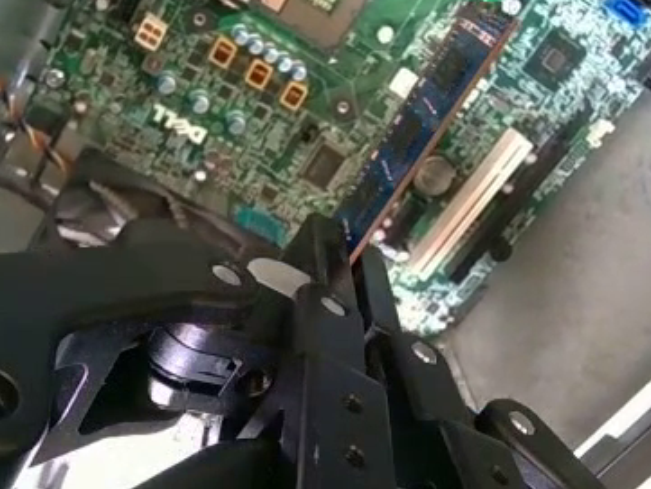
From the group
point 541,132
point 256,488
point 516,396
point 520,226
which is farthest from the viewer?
point 520,226

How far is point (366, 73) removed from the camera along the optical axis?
1.088ft

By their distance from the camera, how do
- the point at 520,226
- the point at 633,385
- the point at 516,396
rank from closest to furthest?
the point at 633,385 → the point at 516,396 → the point at 520,226

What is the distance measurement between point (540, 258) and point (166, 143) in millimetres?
193

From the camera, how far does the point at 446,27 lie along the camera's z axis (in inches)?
12.83

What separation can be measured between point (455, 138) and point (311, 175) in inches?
2.84

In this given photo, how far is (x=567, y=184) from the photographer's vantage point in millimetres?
369

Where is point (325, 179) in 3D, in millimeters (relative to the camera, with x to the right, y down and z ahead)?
(0, -32, 354)

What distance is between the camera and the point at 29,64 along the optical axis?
31.6cm

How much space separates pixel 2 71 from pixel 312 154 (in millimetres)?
140

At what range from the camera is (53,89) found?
0.320 metres

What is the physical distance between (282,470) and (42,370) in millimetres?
29

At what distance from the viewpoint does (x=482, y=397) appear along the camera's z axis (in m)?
0.352

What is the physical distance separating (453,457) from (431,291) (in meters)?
0.304

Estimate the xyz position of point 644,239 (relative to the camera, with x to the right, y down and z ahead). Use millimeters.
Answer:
(136, -2, 308)

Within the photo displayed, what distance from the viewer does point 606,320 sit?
0.999 ft

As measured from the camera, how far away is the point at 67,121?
1.061 ft

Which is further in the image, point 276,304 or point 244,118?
point 244,118

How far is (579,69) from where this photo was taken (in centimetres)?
34.0

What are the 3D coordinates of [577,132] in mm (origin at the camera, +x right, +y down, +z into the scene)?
(123, -54, 353)

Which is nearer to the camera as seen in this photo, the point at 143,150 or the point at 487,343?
the point at 143,150

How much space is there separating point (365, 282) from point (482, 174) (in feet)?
0.728
